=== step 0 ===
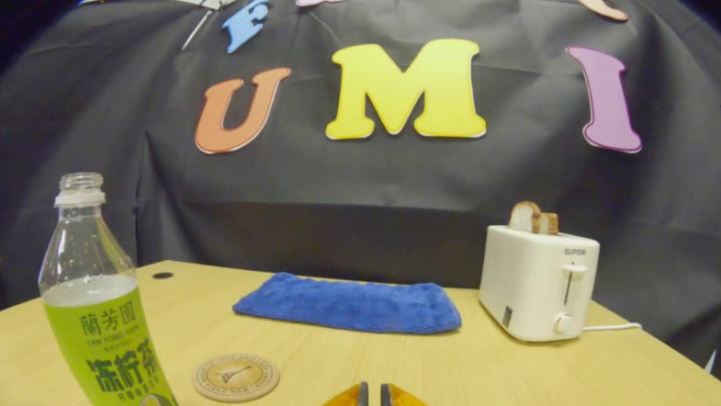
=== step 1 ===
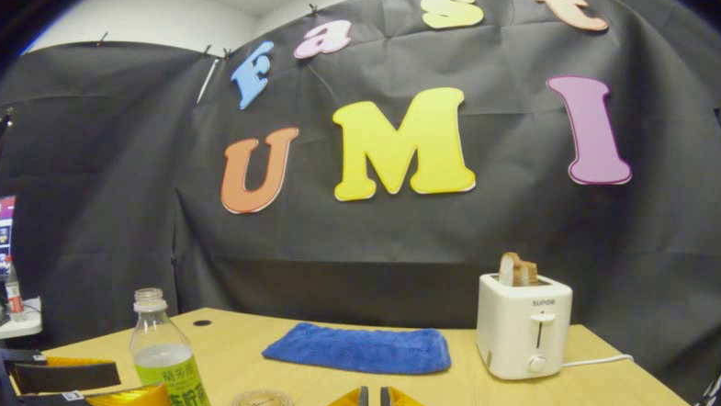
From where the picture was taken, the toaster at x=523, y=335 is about 32.5 centimetres away.
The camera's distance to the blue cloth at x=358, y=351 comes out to 46.7 centimetres.
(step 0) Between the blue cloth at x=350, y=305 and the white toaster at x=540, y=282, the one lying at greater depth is the blue cloth.
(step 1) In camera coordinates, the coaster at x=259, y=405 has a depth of 28.2 centimetres.
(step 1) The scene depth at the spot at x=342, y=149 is 78.2 centimetres.
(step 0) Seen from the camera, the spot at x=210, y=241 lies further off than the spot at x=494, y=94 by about 19.0 centimetres.
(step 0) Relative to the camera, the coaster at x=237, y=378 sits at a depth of 21.6 centimetres.
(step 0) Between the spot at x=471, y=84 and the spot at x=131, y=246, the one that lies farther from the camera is the spot at x=131, y=246.
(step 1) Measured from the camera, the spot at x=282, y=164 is 86.1 centimetres away.
